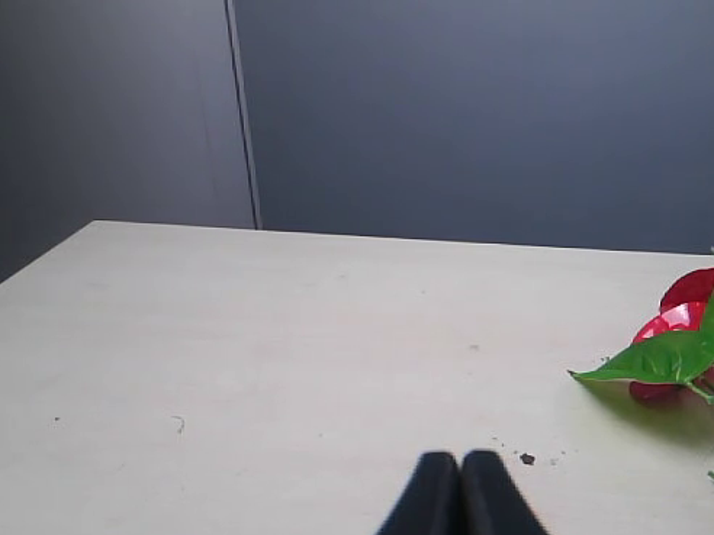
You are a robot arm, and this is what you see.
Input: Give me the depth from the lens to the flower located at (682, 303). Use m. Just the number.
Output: 0.477
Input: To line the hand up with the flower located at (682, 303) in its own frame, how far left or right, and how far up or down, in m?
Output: right by 0.153, down by 0.088
